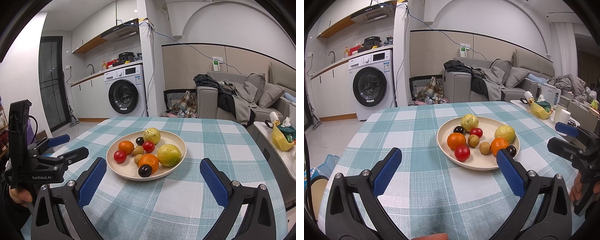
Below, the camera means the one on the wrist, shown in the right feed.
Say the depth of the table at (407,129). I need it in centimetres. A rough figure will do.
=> 37 cm
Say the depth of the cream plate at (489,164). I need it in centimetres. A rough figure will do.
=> 23 cm
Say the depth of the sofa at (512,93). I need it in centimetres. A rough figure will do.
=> 146 cm
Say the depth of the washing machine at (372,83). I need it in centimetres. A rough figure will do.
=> 122 cm
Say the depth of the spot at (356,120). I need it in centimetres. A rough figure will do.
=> 143 cm
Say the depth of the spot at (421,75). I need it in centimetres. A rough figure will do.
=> 185 cm
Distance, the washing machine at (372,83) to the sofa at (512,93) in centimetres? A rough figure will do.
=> 197 cm
